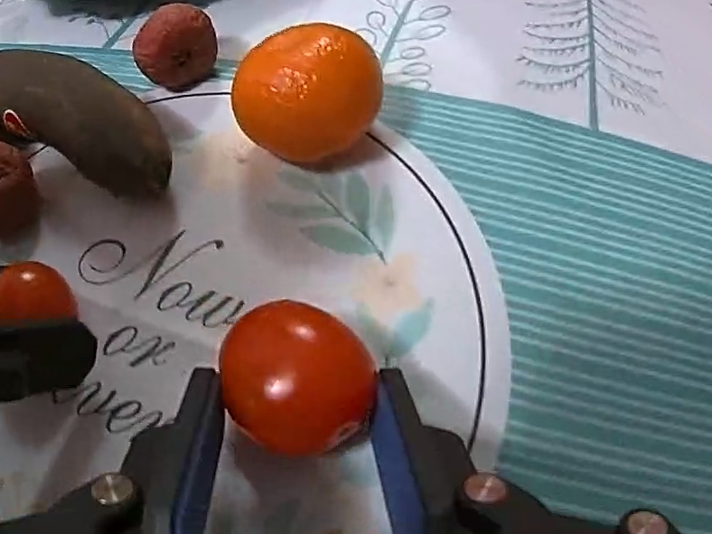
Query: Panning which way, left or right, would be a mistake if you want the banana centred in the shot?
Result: right
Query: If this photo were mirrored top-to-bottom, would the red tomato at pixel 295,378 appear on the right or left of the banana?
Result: right
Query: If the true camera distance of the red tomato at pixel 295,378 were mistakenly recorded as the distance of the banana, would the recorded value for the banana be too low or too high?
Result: too low
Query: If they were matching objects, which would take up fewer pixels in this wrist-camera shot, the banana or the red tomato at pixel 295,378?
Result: the banana
